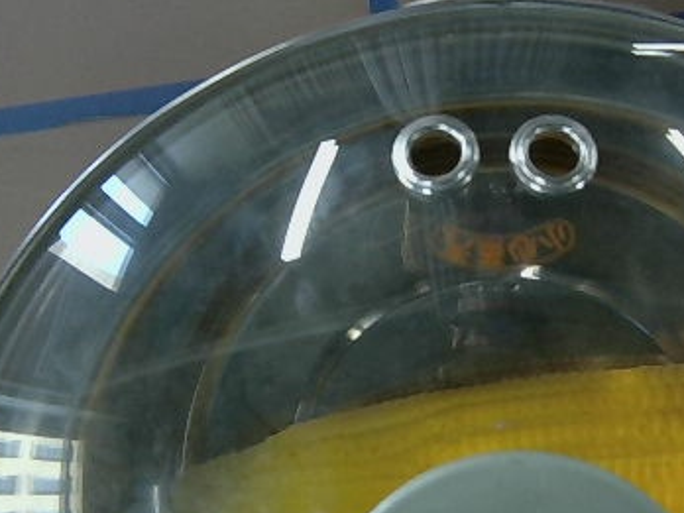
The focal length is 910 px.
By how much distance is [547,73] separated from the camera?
19.2 cm

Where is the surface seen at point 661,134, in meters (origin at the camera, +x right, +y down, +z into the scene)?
(0.071, -0.027, 0.197)

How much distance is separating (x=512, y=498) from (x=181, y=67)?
0.744 ft

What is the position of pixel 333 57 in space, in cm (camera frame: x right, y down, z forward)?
(-0.2, -4.2, 19.3)

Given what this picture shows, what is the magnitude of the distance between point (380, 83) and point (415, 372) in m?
0.084

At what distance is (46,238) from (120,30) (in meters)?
0.157

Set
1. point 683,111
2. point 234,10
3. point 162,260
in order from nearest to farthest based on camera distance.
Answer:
1. point 683,111
2. point 162,260
3. point 234,10

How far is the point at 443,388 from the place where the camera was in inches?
9.47

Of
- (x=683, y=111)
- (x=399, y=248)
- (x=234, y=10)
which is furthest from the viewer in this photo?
(x=234, y=10)

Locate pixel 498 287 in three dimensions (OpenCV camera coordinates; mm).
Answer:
(42, 8, 240)

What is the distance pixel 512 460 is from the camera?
151mm

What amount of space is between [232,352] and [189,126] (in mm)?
67

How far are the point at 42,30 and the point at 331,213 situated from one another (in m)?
0.167

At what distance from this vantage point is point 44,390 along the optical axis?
0.680ft

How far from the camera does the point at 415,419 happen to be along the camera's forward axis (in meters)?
0.234

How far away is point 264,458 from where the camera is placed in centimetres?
24.0

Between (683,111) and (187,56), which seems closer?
(683,111)

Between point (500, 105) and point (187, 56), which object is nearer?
point (500, 105)

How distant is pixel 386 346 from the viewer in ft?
0.814

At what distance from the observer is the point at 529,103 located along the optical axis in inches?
7.88

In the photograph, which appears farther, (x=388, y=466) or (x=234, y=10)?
(x=234, y=10)

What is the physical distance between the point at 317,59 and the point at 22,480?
11.2 centimetres

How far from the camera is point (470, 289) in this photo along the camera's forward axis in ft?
0.791
